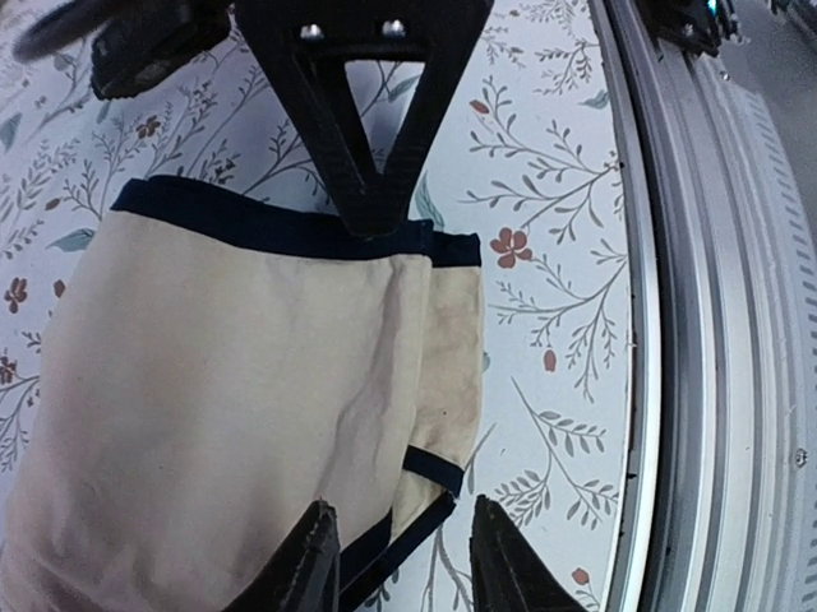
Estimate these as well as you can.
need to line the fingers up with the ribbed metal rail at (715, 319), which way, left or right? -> Looks like right.
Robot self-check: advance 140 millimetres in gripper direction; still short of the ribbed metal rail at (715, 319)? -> No.
